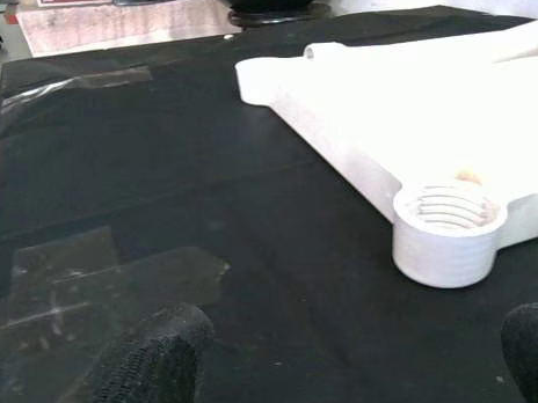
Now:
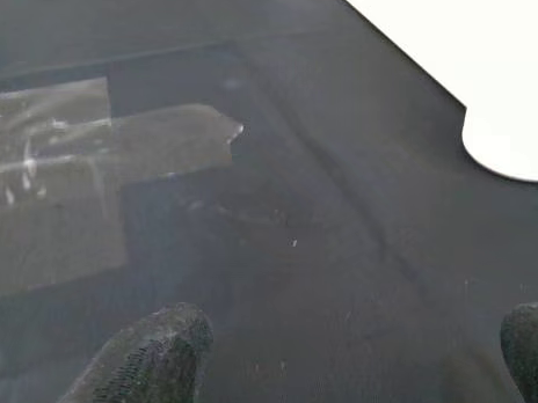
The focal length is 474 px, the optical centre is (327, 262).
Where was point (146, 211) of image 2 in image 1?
hidden
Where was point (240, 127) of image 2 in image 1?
[226, 265]
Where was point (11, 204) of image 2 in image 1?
[46, 350]
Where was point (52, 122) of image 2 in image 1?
[71, 272]
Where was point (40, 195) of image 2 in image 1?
[69, 340]
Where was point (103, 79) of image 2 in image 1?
[108, 228]
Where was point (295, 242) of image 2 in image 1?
[278, 363]
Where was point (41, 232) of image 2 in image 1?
[74, 372]
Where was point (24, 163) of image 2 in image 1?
[52, 312]
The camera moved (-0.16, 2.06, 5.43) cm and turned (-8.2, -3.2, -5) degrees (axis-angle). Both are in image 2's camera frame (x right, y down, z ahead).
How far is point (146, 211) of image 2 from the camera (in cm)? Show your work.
In image 1: hidden, so can't triangulate
Depth ≈ 18.0 cm
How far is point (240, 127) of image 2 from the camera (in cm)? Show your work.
In image 1: (226, 265)
Lens distortion: small
Without the rotation = (226, 265) rotated by (8.2, 3.2, 5) degrees = (256, 189)
Shift in y = 189 - 127 = 62 px
Pixels from centre = 189 - 262 = -73 px
Depth = (focal length · move down - pixels from centre · move ahead) / shift = (474 · 2.06 - (-73) · 5.43) / 62 = (976.44 - (-396.39)) / 62 = 1372.83 / 62 = 22.1 cm
